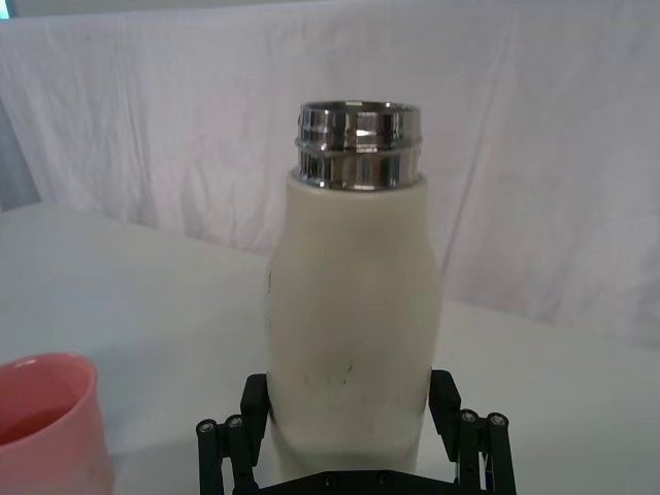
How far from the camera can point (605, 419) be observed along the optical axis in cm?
30.3

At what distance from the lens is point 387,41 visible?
44.7 cm

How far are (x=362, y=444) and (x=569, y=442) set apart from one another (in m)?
0.214

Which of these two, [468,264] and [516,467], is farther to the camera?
[468,264]

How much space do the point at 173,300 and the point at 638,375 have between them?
459 mm

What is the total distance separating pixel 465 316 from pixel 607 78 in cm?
26.1

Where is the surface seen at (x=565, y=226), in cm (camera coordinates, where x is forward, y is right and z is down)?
(42.9, 24.7, -3.0)

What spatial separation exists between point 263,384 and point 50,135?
2.769 feet

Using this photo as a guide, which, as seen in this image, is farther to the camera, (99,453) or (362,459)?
(99,453)

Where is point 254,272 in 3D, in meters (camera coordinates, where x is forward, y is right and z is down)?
(0.520, -0.102, 0.024)

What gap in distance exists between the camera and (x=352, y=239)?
0.426ft

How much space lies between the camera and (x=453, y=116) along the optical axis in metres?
0.438

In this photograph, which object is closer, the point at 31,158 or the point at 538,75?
the point at 538,75

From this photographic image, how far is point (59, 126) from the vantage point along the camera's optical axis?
74.8 centimetres

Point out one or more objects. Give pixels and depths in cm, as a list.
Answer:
- thermos (351, 310): 13.5 cm

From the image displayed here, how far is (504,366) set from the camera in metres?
0.357

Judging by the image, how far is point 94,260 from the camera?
0.542m

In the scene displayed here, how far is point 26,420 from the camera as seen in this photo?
22.9 cm
